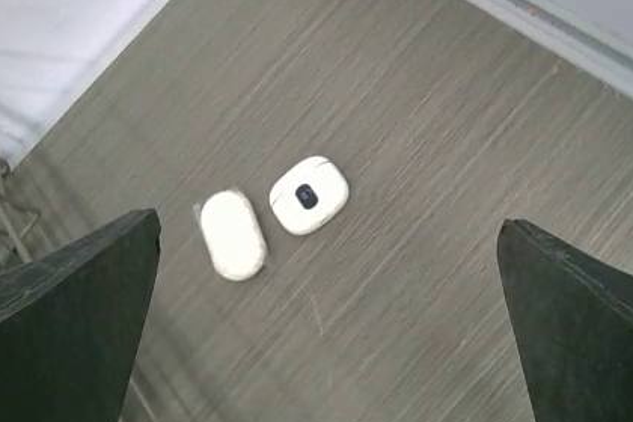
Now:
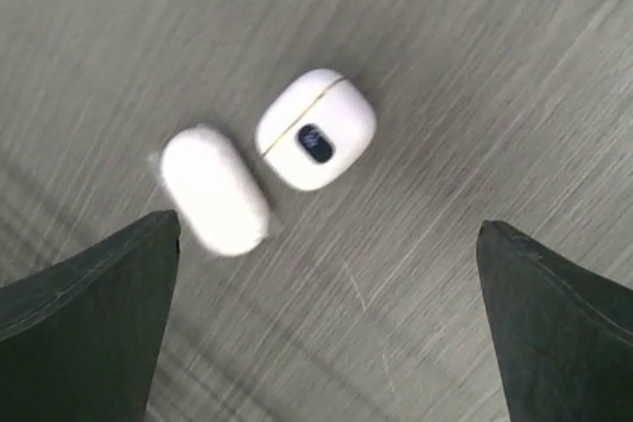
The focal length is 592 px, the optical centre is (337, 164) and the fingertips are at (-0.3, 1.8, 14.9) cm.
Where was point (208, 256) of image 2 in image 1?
[214, 289]
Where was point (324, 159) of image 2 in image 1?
[311, 206]
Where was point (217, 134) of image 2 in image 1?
[243, 195]
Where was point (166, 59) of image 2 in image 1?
[222, 153]
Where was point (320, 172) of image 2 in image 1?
[307, 218]
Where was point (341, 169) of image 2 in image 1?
[322, 221]
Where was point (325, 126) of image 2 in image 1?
[315, 187]
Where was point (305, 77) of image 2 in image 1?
[307, 160]
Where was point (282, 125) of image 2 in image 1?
[287, 185]
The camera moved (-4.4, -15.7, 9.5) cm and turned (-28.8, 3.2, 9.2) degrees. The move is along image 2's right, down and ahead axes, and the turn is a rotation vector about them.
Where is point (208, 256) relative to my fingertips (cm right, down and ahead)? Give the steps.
Match in image 1: (214, 289)
Lens distortion: small
Corrected for the turn = (214, 289) rotated by (28.8, -3.2, -9.2) degrees = (174, 7)
Parallax in y = 7 − 256 = -249 px
Pixels from centre = 7 − 164 = -157 px
Depth = (focal length × move down − pixels from centre × move ahead) / parallax = (592 × (-15.7) − (-157) × 9.5) / (-249) = (-9294.4 − (-1491.5)) / (-249) = -7802.9 / (-249) = 31.3 cm
Right of the camera = (x − centre x) × depth / focal length = (208 − 337) × 31.3 / 592 = -6.8 cm
Down from the camera = (y − centre y) × depth / focal length = (256 − 164) × 31.3 / 592 = 4.9 cm
Offset = (right, down, depth) − fingertips = (-6.8, 4.9, 31.3) − (-0.3, 1.8, 14.9) = (-6.5, 3.1, 16.4) cm
Is that point where the fingertips would close? no
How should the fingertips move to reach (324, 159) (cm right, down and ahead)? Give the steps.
Match in image 1: (311, 206)
Lens distortion: small
Corrected for the turn = (311, 206) rotated by (28.8, -3.2, -9.2) degrees = (255, -101)
Parallax in y = -101 − 159 = -260 px
Pixels from centre = -101 − 164 = -265 px
Depth = (focal length × move down − pixels from centre × move ahead) / parallax = (592 × (-15.7) − (-265) × 9.5) / (-260) = (-9294.4 − (-2517.5)) / (-260) = -6776.9 / (-260) = 26.1 cm
Right of the camera = (x − centre x) × depth / focal length = (324 − 337) × 26.1 / 592 = -0.6 cm
Down from the camera = (y − centre y) × depth / focal length = (159 − 164) × 26.1 / 592 = -0.2 cm
Offset = (right, down, depth) − fingertips = (-0.6, -0.2, 26.1) − (-0.3, 1.8, 14.9) = (-0.3, -2.0, 11.2) cm
Is that point where the fingertips would close? no
